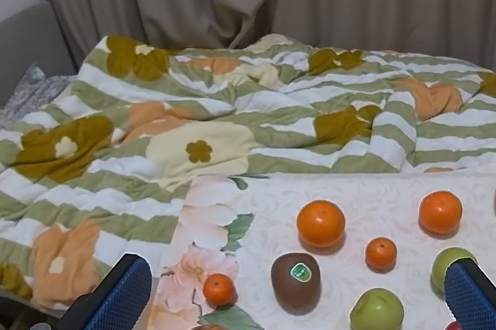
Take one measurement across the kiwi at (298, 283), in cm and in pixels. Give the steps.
Physical size ≈ 5.0 cm
Opposite edges: (272, 287), (320, 280)
Size in the image = √((320 - 272)² + (287 - 280)²) = 49 px
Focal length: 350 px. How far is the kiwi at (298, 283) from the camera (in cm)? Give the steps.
Distance = focal length × physical size / size in the image = 350 × 5.0 / 49 = 35.7 cm
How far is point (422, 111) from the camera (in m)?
1.00
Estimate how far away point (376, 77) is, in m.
1.19
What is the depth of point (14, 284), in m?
0.58
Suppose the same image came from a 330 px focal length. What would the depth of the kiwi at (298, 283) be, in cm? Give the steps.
Distance = focal length × physical size / size in the image = 330 × 5.0 / 49 = 33.7 cm
